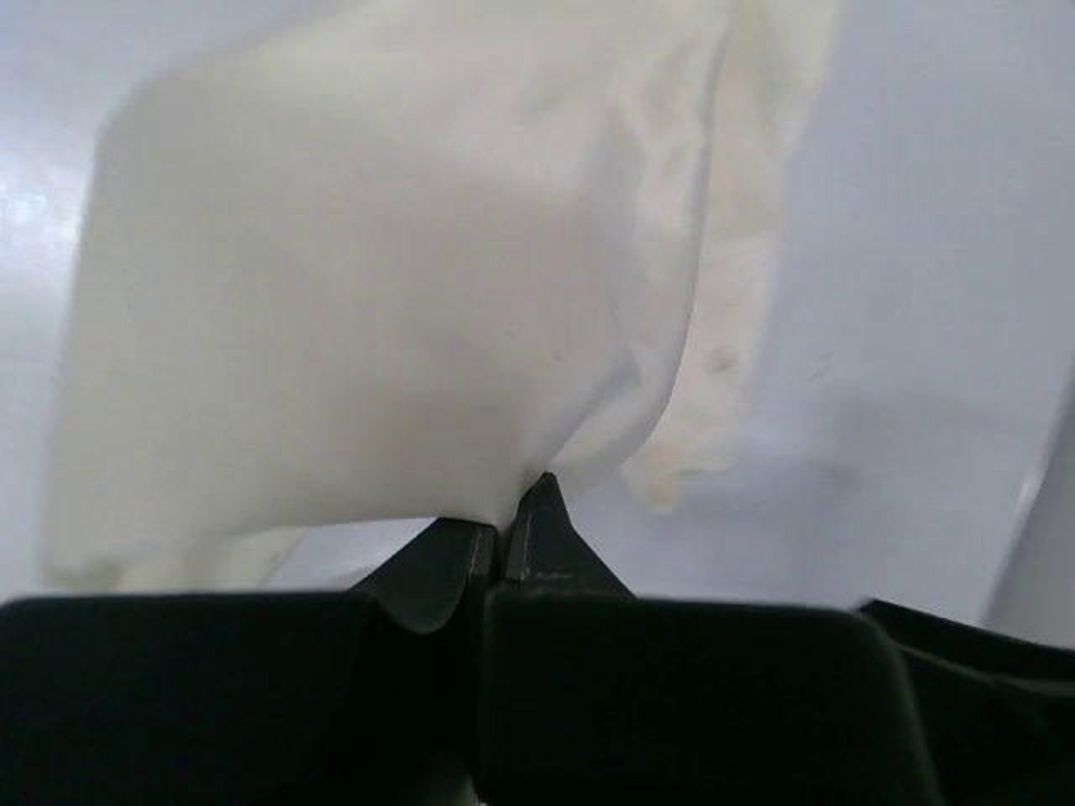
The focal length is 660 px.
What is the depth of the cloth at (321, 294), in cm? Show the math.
Actual span ≈ 34.2 cm
Edge pixels: (76, 294), (766, 294)
Apparent span = 766 − 76 = 690 px
Distance from the camera = focal length × actual span ÷ apparent span = 660 × 34.2 ÷ 690 = 32.7 cm
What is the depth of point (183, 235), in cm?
26.2
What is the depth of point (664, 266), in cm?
35.3
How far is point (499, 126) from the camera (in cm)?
29.9
